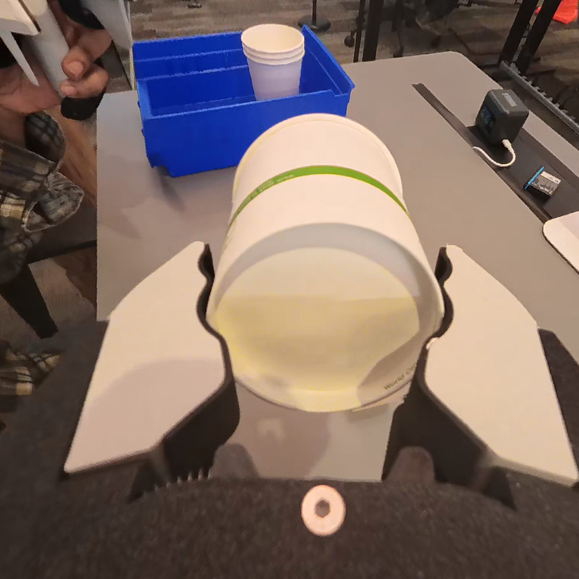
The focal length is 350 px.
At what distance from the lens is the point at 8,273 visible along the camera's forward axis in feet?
1.557

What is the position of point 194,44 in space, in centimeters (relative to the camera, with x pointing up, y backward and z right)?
(39.2, -55.4, -14.5)

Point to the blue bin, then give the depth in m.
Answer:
(198,122), 0.448 m

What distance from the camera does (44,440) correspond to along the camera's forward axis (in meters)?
0.068

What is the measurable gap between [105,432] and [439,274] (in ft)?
0.321

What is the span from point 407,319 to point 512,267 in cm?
41.4

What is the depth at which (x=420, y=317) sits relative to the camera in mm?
90

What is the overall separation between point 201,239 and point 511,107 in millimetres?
515

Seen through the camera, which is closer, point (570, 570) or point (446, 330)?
point (570, 570)

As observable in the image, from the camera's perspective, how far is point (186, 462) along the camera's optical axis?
0.071 meters

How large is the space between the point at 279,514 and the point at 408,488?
0.062 feet

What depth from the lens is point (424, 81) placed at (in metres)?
0.660

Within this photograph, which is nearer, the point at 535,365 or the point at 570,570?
the point at 570,570

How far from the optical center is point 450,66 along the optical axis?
69.2 cm

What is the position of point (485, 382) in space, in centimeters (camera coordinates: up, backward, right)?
(-1.9, -7.0, 4.2)

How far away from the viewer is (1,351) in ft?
1.453

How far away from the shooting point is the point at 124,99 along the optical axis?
0.637 metres

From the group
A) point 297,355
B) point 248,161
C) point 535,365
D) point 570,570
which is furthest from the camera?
point 248,161
